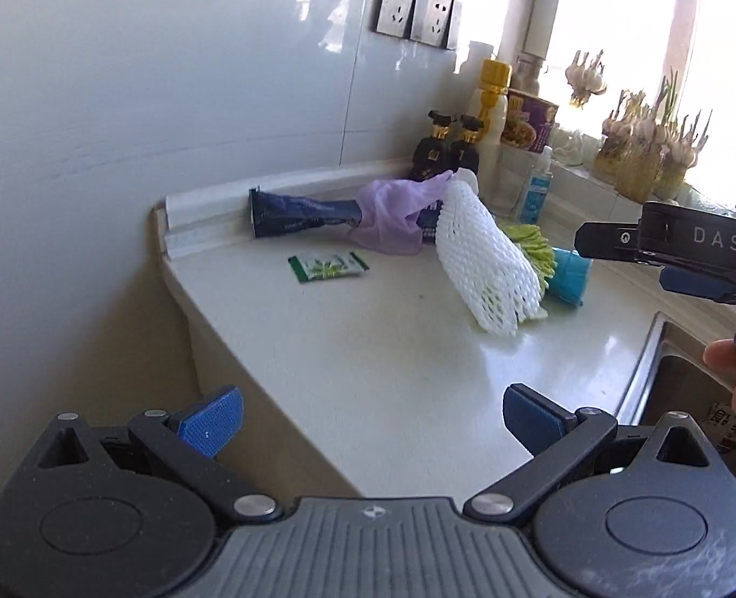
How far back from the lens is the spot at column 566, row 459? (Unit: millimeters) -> Approximately 71 mm
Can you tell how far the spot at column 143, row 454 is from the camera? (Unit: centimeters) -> Approximately 7.8 cm
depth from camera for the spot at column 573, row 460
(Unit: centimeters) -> Approximately 7.0 cm
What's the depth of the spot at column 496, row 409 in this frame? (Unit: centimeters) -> Approximately 26.7 cm
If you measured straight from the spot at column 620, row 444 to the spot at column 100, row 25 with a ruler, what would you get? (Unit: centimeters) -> Approximately 45.2 cm
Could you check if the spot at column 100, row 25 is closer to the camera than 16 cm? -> No
